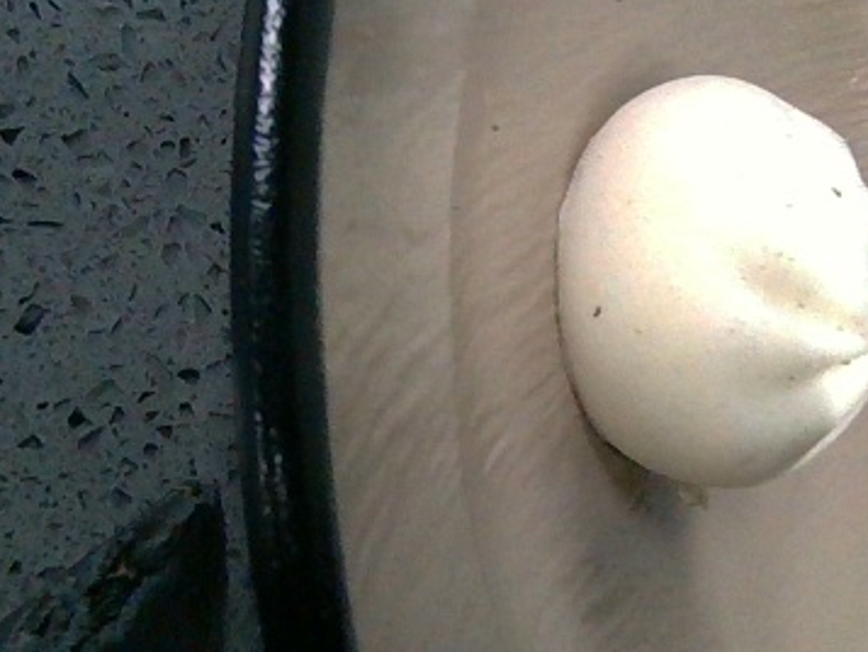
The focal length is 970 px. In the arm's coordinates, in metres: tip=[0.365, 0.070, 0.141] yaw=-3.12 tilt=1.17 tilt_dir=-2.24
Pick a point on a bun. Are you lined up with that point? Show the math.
Bun: pixel (730, 273)
Where the gripper would land if it went straight down: (482, 515)
Error right in the image ≈ 0.014 m
Error up in the image ≈ 0.028 m
Image right, in the arm's axes = (cos(yaw), sin(yaw)) = (cos(-3.12), sin(-3.12)) = (-1.000, -0.022)
Image up, in the arm's axes = (-sin(yaw), cos(yaw)) = (0.022, -1.000)
Move = error right * image right + error up * image up = 0.014 * (-1.000, -0.022) + 0.028 * (0.022, -1.000) = (-0.013, -0.028) m
Goal = tip + move = (0.365, 0.070) + (-0.013, -0.028) = (0.352, 0.042) m
Length of the move = sqrt((-0.013)^2 + (-0.028)^2) = 0.031 m
Lined up (within 0.02 m)? 0.031 >= 0.02, so no
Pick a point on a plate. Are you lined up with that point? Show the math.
Plate: pixel (438, 310)
Where the gripper would land if it went straight down: (482, 515)
Error right in the image ≈ -0.027 m
Error up in the image ≈ 0.016 m
Image right, in the arm's axes = (cos(yaw), sin(yaw)) = (cos(-3.12), sin(-3.12)) = (-1.000, -0.022)
Image up, in the arm's axes = (-sin(yaw), cos(yaw)) = (0.022, -1.000)
Move = error right * image right + error up * image up = -0.027 * (-1.000, -0.022) + 0.016 * (0.022, -1.000) = (0.027, -0.015) m
Goal = tip + move = (0.365, 0.070) + (0.027, -0.015) = (0.392, 0.055) m
Length of the move = sqrt(0.027^2 + (-0.015)^2) = 0.031 m
Lined up (within 0.02 m)? 0.031 >= 0.02, so no
